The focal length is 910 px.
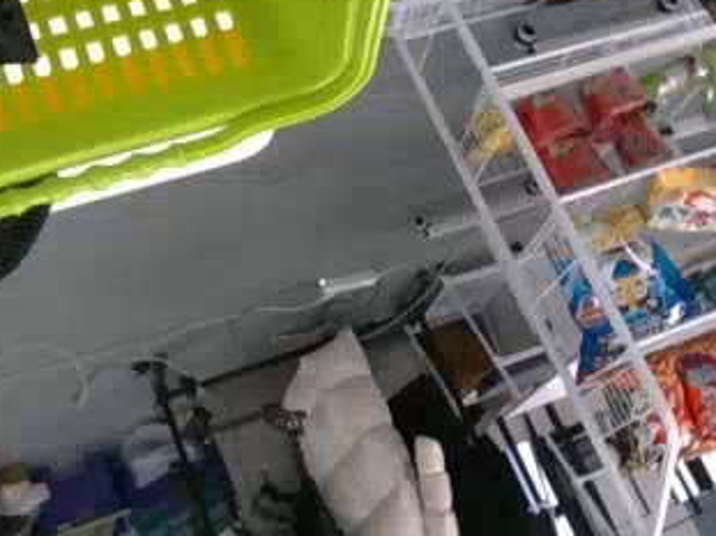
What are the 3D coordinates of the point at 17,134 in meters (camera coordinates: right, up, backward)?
(-0.147, 0.057, -0.389)

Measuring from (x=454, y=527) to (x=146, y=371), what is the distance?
128.5cm

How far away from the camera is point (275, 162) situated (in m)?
2.497

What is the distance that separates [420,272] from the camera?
12.014 feet

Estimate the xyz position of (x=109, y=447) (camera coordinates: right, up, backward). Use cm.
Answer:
(-112.0, -81.2, -405.1)

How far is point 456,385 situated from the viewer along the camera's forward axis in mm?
3937

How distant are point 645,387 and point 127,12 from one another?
1.175 meters

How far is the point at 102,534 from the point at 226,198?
239.9cm

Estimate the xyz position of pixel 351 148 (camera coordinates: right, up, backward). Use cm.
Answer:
(-2.0, 34.0, -259.4)

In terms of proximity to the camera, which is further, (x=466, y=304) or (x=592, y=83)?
(x=466, y=304)

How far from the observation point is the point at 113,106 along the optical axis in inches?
15.74

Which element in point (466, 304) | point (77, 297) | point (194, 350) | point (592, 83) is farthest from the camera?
point (466, 304)

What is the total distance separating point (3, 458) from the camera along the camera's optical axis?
3656 mm

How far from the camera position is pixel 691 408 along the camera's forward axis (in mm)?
1642

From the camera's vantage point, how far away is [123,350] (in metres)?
3.190

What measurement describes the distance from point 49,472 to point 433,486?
5.976ft

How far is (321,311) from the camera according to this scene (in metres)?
3.580

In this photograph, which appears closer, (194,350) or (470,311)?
(194,350)

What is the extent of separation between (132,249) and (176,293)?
0.388 metres

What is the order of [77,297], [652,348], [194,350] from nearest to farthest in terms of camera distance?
[652,348] → [77,297] → [194,350]

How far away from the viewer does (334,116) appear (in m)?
2.417

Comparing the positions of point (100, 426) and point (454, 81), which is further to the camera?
point (100, 426)

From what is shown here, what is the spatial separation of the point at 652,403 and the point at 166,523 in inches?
125.54
